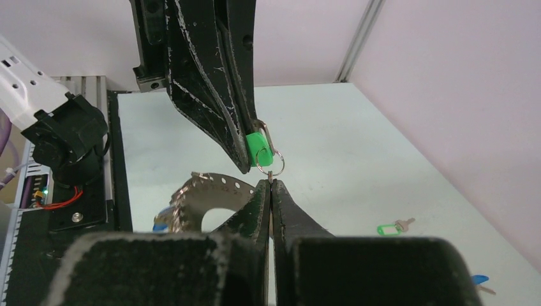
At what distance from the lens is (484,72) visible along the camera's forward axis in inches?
22.86

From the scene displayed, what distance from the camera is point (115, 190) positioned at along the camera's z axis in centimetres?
47.0

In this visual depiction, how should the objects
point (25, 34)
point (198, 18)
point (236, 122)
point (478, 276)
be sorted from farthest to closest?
point (25, 34), point (478, 276), point (236, 122), point (198, 18)

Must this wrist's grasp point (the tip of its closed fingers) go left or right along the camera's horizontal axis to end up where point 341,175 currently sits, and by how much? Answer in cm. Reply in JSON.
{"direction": "right", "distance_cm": 15.3}

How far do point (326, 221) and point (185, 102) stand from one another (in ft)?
1.29

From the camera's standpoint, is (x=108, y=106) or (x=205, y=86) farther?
(x=108, y=106)

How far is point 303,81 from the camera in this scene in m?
0.93

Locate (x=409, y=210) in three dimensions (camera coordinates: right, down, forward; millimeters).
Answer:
(290, 119, 580)

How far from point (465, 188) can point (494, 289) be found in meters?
0.23

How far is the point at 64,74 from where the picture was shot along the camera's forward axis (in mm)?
629

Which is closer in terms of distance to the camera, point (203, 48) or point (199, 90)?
point (203, 48)

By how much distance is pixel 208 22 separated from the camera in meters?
0.15

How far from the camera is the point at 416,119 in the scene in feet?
2.42

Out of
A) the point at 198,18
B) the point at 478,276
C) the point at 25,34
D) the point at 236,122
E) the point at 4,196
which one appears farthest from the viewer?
the point at 25,34

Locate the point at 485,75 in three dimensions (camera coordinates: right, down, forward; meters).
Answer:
(0.455, -0.168, 0.580)

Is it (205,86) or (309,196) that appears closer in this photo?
(205,86)

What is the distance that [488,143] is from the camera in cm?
59.3

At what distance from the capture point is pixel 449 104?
0.66m

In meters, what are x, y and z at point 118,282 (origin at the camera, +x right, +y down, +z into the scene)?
(-0.017, 0.015, 0.031)

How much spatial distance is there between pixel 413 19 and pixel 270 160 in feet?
2.40

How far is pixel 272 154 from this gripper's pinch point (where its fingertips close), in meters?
0.04

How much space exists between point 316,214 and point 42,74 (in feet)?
1.55

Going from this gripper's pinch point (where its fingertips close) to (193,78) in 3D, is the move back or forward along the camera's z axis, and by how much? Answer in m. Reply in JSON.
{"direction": "forward", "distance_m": 0.035}

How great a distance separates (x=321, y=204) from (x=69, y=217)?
420 millimetres

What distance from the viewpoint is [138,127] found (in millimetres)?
573

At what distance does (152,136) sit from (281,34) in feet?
1.48

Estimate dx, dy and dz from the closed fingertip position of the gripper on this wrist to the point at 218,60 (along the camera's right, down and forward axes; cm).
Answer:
(-3.0, -7.0, 0.7)
